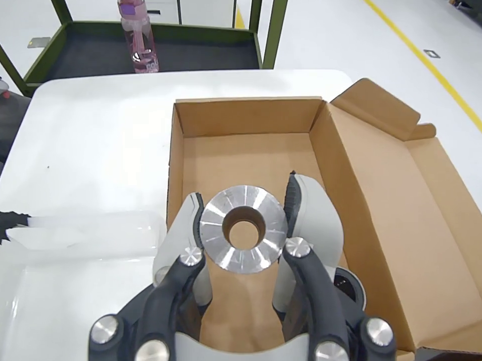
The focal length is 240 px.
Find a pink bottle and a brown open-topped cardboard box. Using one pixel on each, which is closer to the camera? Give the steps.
Pink bottle: at (135, 19), depth ≈ 59.0 cm
Brown open-topped cardboard box: at (427, 258), depth ≈ 27.0 cm
Depths: 27.0 < 59.0
Answer: brown open-topped cardboard box
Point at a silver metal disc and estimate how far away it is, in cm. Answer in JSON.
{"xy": [257, 258], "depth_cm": 10.8}
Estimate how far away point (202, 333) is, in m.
0.25
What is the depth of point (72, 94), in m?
0.41
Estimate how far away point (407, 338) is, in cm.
20.3
